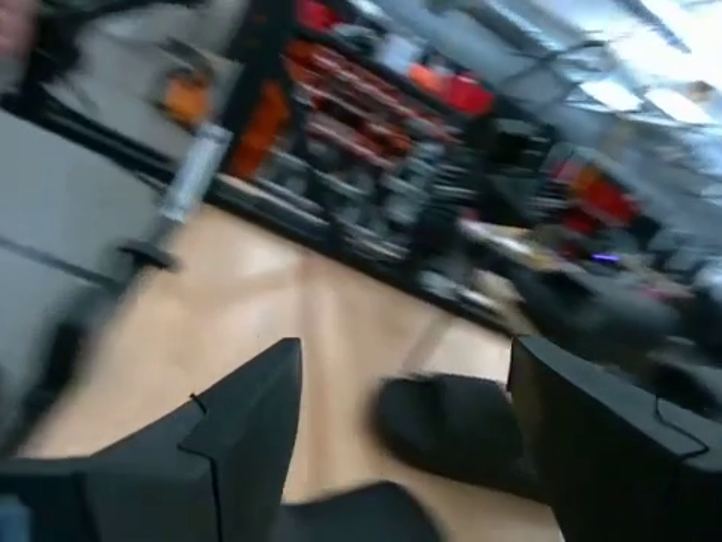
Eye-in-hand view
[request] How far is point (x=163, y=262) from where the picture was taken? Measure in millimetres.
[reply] Around 477 millimetres.
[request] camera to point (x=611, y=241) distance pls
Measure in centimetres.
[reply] Roughly 393.5 centimetres.
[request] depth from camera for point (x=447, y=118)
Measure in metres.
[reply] The camera is 2.108 metres from point (x=447, y=118).
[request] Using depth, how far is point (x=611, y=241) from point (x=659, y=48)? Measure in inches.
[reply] That's roughly 58.8 inches.
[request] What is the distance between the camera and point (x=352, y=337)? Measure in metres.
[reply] It's about 0.544 metres away.
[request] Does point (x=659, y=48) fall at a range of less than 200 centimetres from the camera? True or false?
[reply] false
